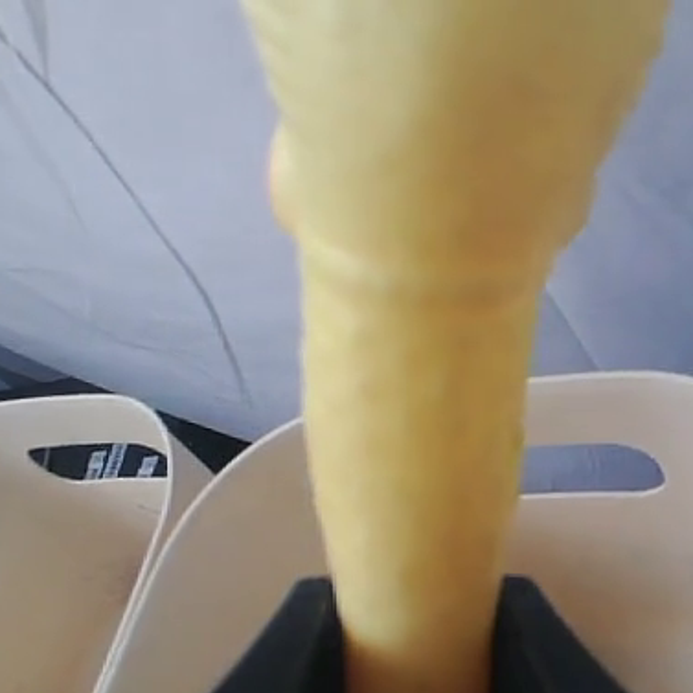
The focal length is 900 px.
### How far would the fingers have to move in a straight line to touch the long yellow rubber chicken seen at (420, 414) in inches? Answer in JSON.
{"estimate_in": 2}

